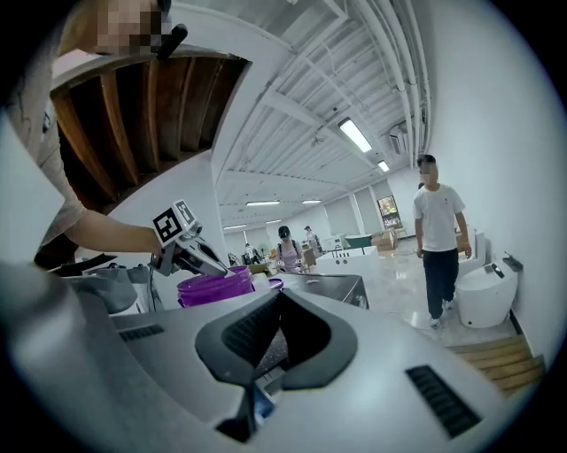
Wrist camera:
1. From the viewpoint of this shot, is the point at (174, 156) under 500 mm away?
no
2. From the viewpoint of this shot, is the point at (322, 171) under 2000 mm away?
no
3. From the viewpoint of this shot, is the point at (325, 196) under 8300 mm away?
yes
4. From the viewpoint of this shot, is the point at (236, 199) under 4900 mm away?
yes
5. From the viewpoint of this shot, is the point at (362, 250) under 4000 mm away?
yes
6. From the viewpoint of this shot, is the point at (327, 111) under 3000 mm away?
yes
